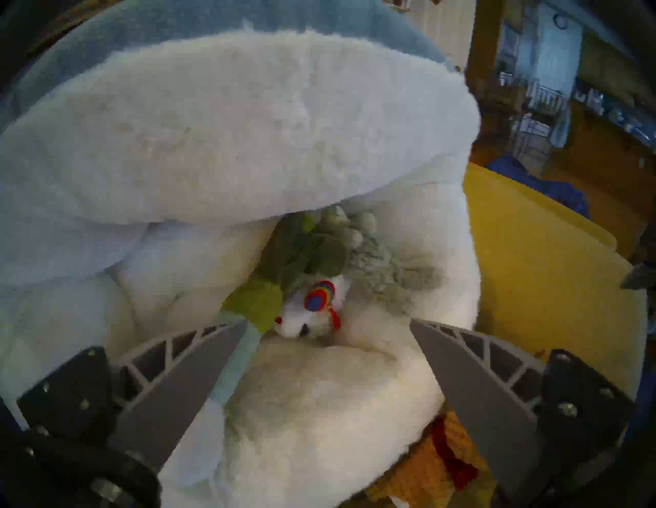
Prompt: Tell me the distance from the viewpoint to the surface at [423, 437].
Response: The depth is 196 millimeters.

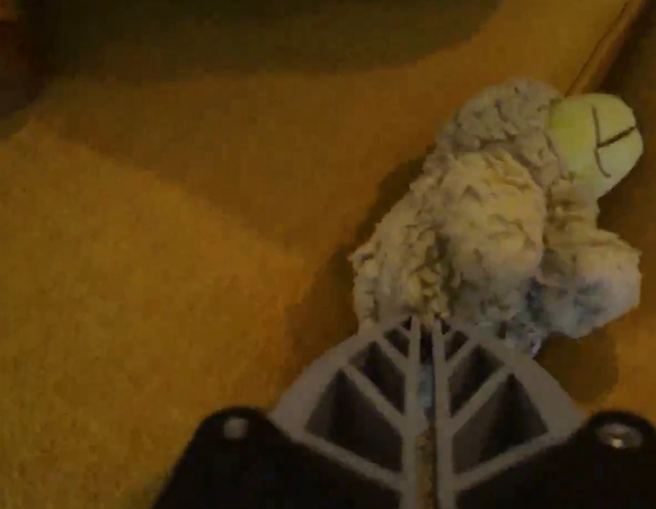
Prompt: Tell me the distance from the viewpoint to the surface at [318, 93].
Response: The depth is 181 millimeters.

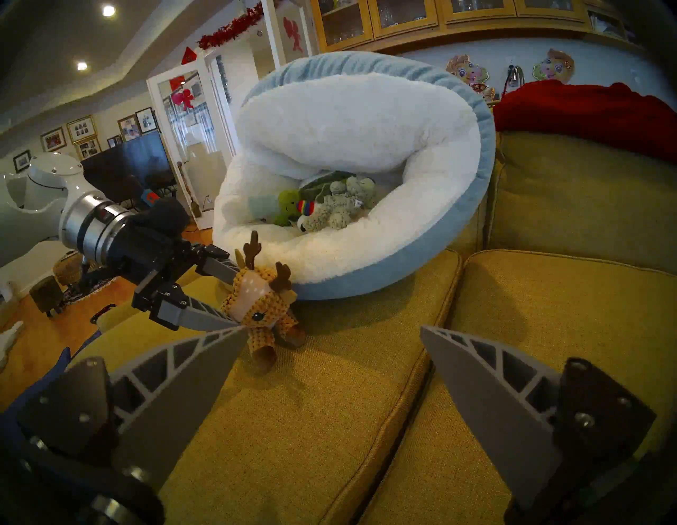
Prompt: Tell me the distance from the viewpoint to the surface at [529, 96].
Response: The depth is 439 millimeters.

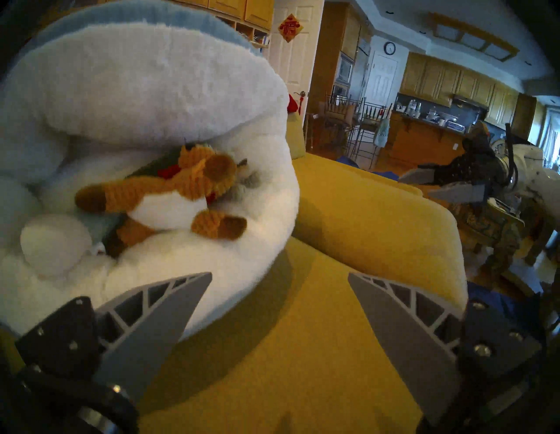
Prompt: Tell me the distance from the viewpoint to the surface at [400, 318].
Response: The depth is 70 millimeters.

